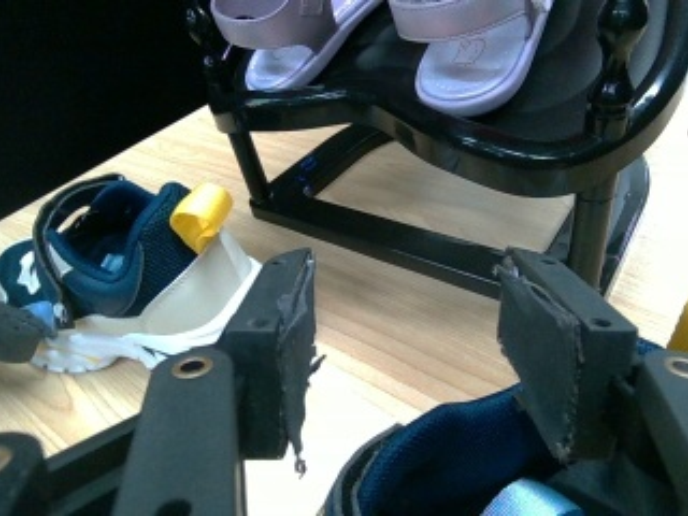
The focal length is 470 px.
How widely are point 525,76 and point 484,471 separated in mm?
173

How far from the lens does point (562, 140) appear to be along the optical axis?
7.31 inches

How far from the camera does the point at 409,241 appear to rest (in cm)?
30.6

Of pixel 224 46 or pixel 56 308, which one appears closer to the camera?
pixel 56 308

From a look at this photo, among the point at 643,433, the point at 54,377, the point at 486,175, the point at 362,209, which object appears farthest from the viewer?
the point at 362,209

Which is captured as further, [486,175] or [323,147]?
[323,147]

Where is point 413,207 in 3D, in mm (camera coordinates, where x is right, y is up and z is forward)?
(53, 38, 352)

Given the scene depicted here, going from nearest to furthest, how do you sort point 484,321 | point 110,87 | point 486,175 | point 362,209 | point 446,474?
1. point 446,474
2. point 486,175
3. point 484,321
4. point 362,209
5. point 110,87

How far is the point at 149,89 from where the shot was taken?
105.6 centimetres

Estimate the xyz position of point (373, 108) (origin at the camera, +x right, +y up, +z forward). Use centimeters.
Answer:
(1.6, 7.8, 24.4)

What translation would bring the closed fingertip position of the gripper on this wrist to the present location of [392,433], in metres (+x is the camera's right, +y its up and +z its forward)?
(-0.002, -0.041, 0.014)

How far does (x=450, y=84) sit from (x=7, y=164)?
969 millimetres

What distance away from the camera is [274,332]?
0.236 ft

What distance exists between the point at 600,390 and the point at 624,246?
230 mm

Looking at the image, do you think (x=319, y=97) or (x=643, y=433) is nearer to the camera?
(x=643, y=433)

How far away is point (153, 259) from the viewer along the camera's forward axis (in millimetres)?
263

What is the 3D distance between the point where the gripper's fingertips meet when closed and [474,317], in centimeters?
16.4

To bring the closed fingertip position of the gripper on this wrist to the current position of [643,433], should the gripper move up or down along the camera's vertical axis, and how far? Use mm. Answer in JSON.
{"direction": "down", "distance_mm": 18}

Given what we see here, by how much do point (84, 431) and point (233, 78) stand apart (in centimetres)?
23.6

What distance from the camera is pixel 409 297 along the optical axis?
0.933 ft

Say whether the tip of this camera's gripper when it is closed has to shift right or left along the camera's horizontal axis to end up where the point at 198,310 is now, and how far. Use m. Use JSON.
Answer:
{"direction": "left", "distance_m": 0.100}

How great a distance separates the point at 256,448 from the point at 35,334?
0.250 meters

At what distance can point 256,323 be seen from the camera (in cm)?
7.5

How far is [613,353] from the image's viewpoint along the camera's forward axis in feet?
0.226

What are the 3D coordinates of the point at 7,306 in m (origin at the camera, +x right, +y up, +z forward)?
(-0.194, -0.028, 0.279)

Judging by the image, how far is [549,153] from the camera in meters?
0.185

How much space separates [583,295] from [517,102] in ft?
0.509
